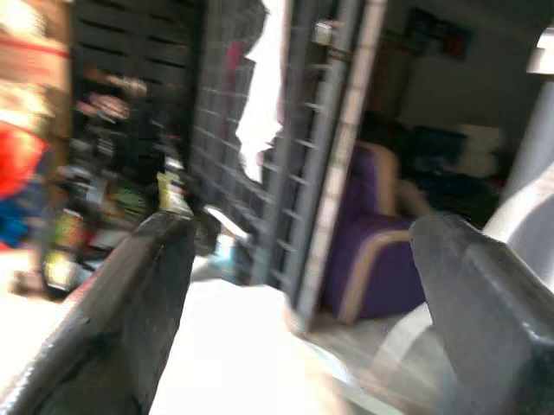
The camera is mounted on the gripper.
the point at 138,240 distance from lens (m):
0.075
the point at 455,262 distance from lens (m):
0.076
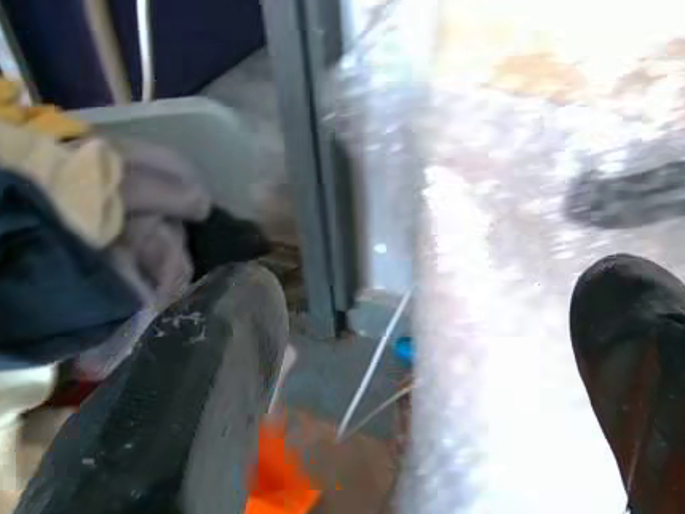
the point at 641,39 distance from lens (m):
0.160
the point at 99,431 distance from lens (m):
0.063
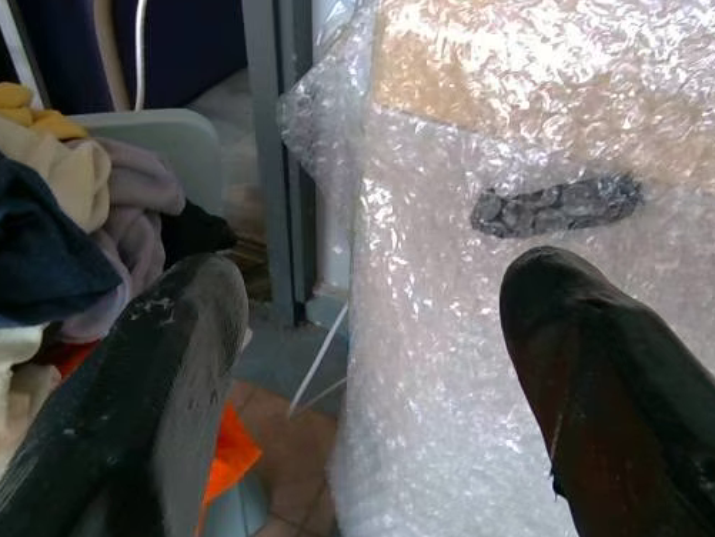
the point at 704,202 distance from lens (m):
0.174
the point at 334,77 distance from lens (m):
0.233
